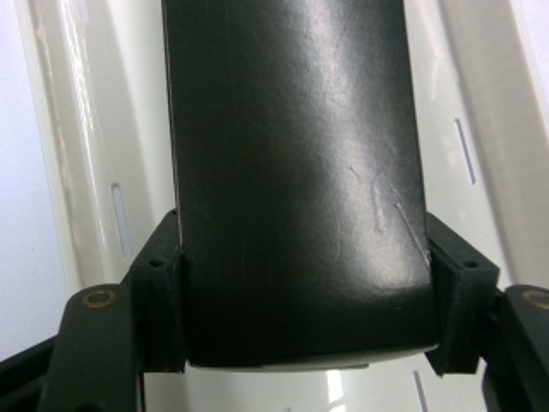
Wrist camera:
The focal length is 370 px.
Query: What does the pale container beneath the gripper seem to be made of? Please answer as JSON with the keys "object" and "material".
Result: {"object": "pale container", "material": "plastic"}
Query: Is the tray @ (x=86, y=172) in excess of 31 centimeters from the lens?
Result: nope
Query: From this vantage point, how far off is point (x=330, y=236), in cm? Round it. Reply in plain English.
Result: Maybe 8 centimeters.
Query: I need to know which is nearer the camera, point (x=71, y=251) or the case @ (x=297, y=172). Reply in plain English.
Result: The case @ (x=297, y=172) sits closer.
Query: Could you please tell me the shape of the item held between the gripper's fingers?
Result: It is a rectangular, box-like shape.
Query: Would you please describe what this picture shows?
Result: A gripper with two black fingers is holding a dark, scuffed rectangular object above a whitish tray-like container with narrow slots.
